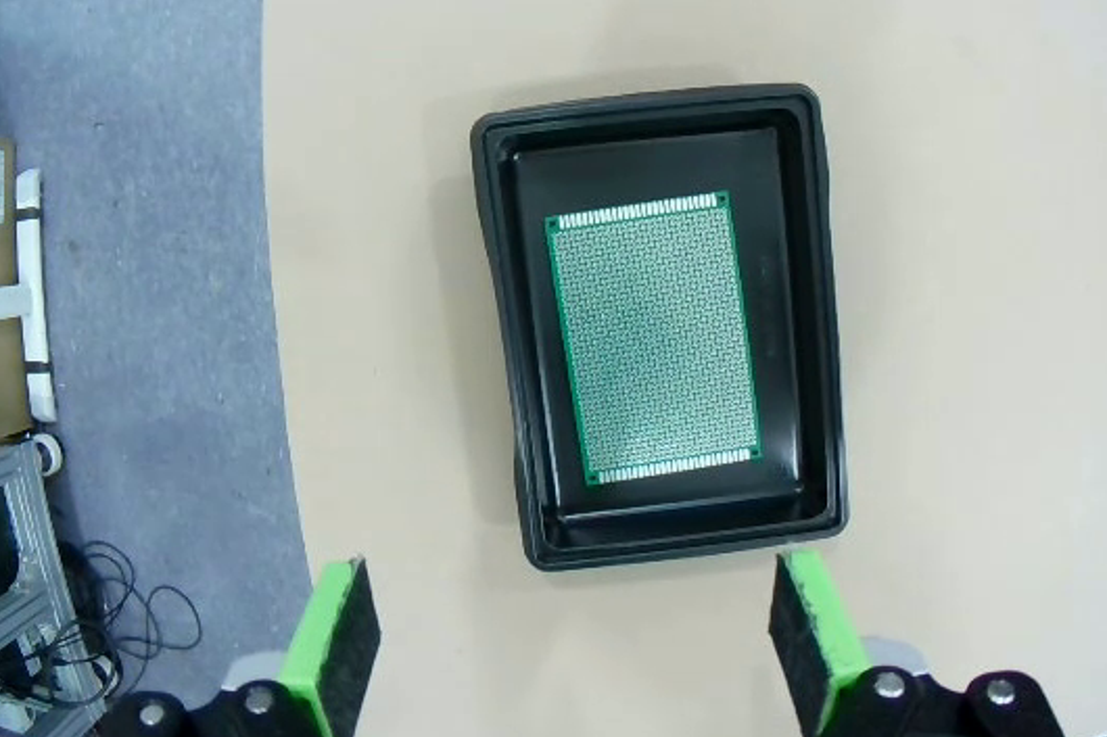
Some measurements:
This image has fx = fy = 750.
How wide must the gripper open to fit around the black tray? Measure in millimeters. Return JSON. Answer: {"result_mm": 135}
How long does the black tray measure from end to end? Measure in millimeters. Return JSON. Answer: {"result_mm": 191}
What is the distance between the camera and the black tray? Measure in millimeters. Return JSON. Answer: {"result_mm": 308}
